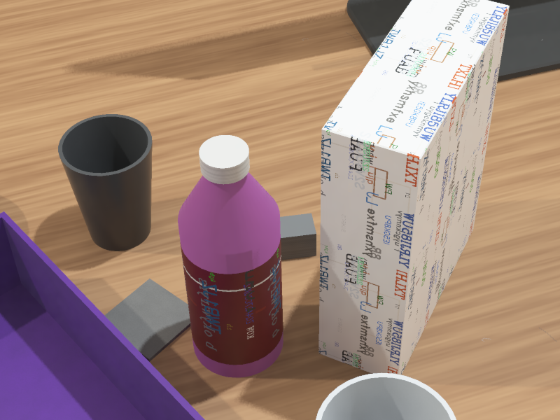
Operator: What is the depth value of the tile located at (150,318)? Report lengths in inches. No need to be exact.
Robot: Somewhere near 30 inches.
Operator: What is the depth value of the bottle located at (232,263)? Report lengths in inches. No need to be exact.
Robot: Somewhere near 25 inches.
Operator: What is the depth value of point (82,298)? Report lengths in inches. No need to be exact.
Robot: Somewhere near 27 inches.
